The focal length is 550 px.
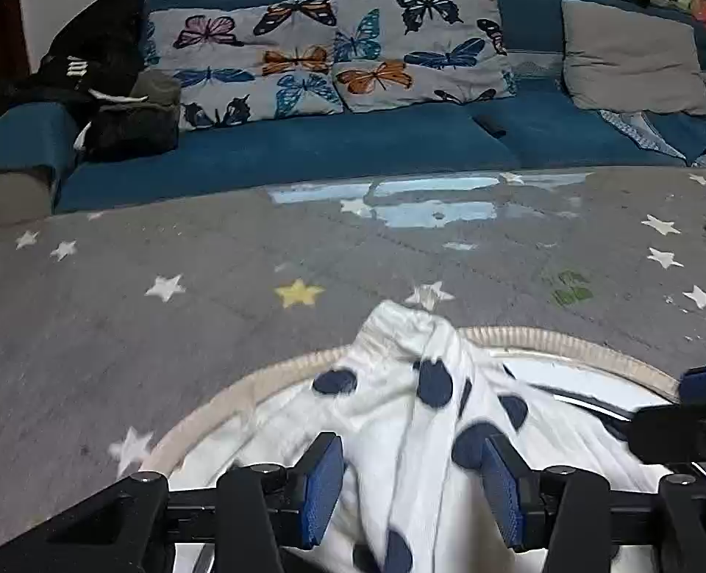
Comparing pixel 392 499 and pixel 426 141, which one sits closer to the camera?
pixel 392 499

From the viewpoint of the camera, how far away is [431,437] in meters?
0.167

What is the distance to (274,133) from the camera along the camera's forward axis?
1.390 m

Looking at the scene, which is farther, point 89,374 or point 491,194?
point 491,194

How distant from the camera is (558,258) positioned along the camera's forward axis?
0.337 m

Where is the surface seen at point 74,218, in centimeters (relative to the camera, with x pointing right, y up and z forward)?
(-22.7, 5.7, 40.6)

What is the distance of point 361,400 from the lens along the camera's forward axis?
0.626 feet

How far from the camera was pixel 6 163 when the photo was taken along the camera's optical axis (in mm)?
1044

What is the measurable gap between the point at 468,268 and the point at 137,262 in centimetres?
21.5

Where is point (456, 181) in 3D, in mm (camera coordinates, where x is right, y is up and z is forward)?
(80, 84, 425)

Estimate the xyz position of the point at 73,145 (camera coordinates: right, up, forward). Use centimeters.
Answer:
(-69.7, 35.0, 121.2)

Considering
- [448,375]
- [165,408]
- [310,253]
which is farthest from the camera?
[310,253]

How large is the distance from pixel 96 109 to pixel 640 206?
1.292 metres

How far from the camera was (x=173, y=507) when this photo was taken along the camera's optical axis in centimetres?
9.3

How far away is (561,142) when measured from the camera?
1379 millimetres

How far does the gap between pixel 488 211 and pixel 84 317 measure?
28.0cm

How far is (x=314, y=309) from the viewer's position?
11.96 inches

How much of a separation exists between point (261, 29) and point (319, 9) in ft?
0.621

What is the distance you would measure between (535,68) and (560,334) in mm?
1813

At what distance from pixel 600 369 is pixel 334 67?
1575mm

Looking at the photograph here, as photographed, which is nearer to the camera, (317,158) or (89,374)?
(89,374)

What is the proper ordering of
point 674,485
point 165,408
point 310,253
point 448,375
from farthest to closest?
point 310,253 > point 165,408 > point 448,375 > point 674,485

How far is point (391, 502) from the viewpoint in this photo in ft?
0.512
